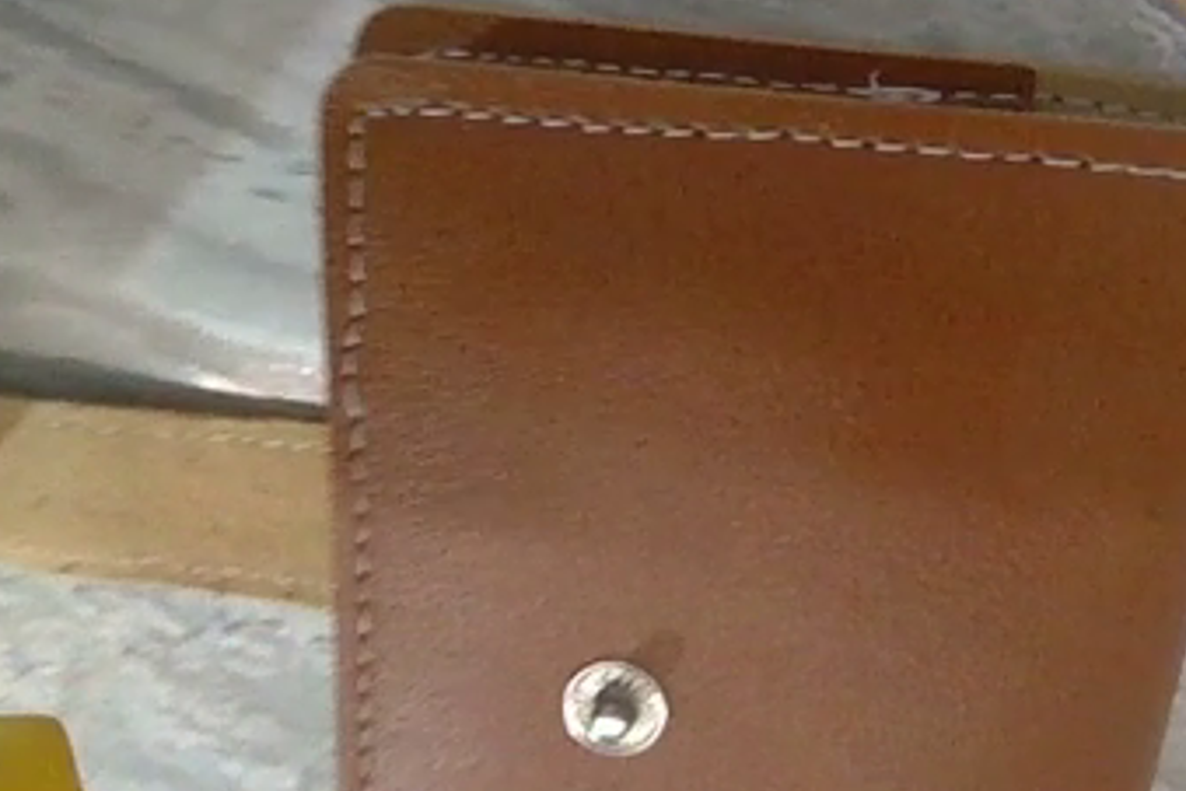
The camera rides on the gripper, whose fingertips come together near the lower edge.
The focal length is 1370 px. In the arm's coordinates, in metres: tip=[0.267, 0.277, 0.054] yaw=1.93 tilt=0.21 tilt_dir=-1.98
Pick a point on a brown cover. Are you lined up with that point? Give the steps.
Brown cover: pixel (802, 379)
Spot straight below the gripper: (727, 626)
Offset right in the picture ≈ 0.006 m
Offset up in the picture ≈ 0.022 m
Picture right, in the arm's axes = (cos(yaw), sin(yaw)) = (cos(1.93), sin(1.93)) = (-0.352, 0.936)
Picture up, in the arm's axes = (-sin(yaw), cos(yaw)) = (-0.936, -0.352)
Move = offset right × picture right + offset up × picture up = 0.006 × (-0.352, 0.936) + 0.022 × (-0.936, -0.352) = (-0.023, -0.002) m
Goal = tip + move = (0.267, 0.277) + (-0.023, -0.002) = (0.244, 0.275) m
Length of the move = √((-0.023)² + (-0.002)²) = 0.023 m
Lined up (within 0.02 m)? 0.023 ≥ 0.02, so no
